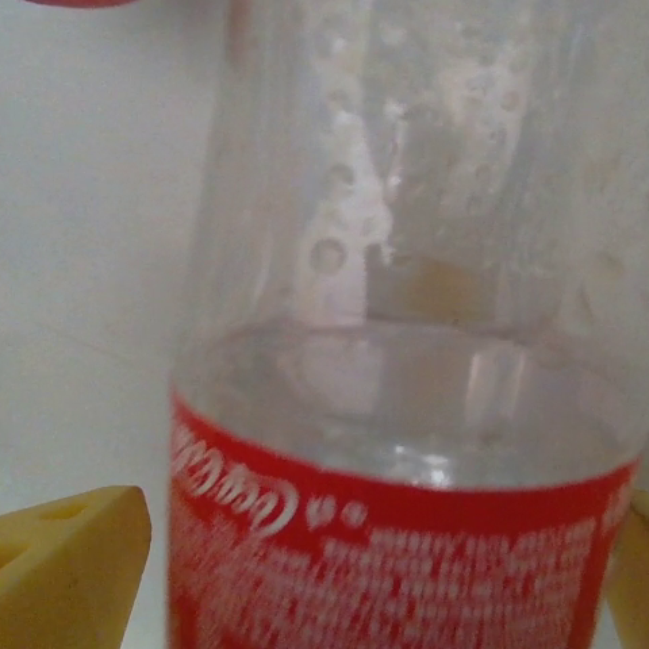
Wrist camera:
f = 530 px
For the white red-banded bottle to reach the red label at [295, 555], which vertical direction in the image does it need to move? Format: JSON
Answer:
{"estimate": "down"}
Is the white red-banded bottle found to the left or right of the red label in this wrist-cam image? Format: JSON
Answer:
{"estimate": "right"}
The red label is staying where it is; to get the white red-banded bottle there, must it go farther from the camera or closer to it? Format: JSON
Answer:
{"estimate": "closer"}
